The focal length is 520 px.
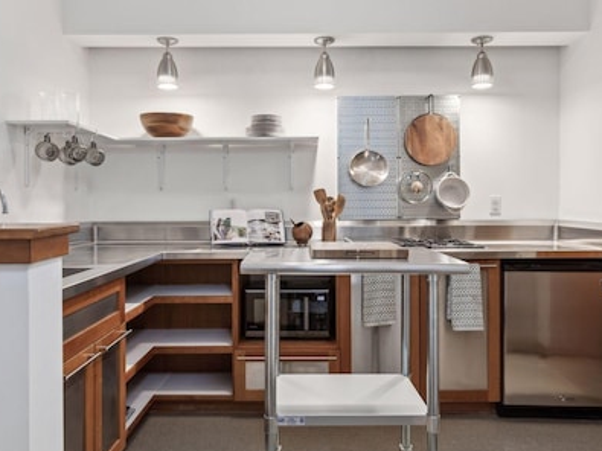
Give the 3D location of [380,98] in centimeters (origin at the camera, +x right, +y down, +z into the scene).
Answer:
(54, -87, 352)

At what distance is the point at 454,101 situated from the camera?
3.55m

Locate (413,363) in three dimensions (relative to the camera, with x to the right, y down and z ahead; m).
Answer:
(0.63, 0.77, 2.92)

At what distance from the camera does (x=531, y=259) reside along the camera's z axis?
2.88 metres

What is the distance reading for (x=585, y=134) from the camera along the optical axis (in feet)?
10.5

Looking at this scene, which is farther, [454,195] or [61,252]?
[454,195]

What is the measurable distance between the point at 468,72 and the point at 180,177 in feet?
6.92

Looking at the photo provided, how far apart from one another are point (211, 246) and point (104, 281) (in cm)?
143

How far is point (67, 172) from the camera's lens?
130 inches

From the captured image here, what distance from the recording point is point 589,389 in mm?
2883

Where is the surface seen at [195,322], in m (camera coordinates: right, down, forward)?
(-0.67, 0.61, 3.28)

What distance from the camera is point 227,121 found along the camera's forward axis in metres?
3.55

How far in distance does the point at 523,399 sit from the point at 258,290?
62.8 inches

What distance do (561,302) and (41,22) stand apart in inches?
129

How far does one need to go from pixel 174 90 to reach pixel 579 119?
8.69 feet

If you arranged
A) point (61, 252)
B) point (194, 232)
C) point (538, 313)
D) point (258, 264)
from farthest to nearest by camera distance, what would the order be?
point (194, 232)
point (538, 313)
point (258, 264)
point (61, 252)

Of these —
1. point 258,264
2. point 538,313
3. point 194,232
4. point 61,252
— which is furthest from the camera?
point 194,232

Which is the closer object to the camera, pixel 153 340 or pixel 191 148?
pixel 153 340

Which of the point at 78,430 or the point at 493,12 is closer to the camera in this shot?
the point at 78,430

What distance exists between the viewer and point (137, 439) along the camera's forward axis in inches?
103

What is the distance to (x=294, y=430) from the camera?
2740 mm

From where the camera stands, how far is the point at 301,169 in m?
3.57

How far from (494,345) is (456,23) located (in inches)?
75.6
